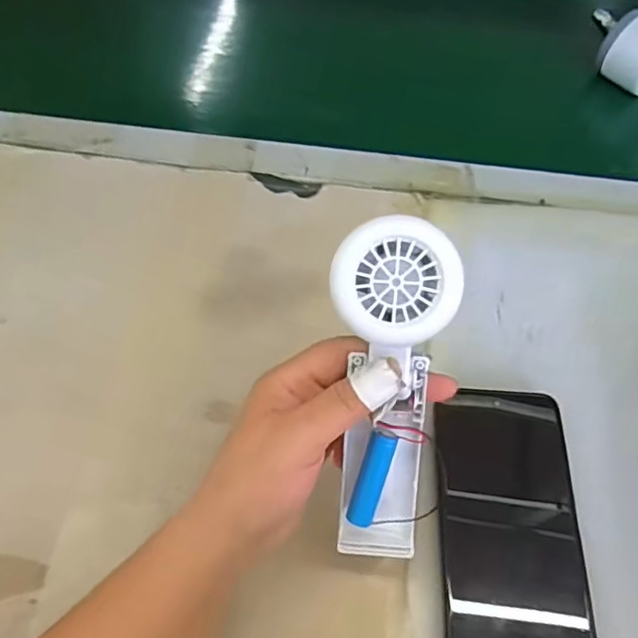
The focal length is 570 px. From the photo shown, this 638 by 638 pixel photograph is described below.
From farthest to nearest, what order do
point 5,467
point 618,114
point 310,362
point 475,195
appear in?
point 618,114 > point 475,195 > point 5,467 > point 310,362

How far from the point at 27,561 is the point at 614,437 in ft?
1.179

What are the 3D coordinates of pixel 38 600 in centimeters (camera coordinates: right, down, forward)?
(-15.7, 15.7, 32.0)

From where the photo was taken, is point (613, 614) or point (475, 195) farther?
point (475, 195)

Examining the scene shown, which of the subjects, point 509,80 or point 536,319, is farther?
point 509,80

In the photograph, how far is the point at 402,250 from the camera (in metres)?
0.243

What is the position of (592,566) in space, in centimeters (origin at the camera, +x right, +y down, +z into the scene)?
(15.0, 13.6, 31.5)

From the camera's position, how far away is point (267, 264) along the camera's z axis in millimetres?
414

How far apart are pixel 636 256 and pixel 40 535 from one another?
449 mm

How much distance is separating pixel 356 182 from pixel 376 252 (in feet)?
0.800

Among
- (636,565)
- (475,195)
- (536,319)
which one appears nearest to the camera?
(636,565)

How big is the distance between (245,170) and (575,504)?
0.347 metres

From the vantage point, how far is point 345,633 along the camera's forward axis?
0.990 feet

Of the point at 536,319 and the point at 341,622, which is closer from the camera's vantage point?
the point at 341,622

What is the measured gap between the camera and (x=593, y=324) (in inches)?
15.76

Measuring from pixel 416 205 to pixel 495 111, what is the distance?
10.00 inches

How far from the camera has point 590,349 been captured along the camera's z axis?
39.1 cm

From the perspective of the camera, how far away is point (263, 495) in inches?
9.69

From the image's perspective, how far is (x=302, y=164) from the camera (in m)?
0.484

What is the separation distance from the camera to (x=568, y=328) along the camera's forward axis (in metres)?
0.400

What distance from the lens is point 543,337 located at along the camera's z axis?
39.7cm

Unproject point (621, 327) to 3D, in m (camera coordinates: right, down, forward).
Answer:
(0.210, 0.006, 0.398)

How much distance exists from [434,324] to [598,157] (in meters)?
0.457
